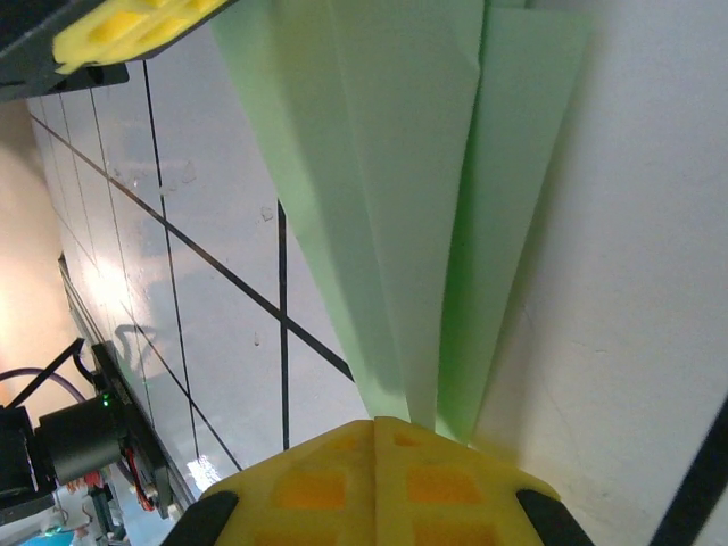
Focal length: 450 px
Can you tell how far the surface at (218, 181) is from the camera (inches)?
5.7 in
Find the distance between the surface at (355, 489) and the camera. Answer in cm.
6.4 cm
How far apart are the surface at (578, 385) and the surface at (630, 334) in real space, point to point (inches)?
0.5 in
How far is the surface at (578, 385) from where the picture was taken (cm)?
6.6 cm
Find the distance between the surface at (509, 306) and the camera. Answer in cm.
7.2 cm
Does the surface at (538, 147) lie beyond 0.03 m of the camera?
yes
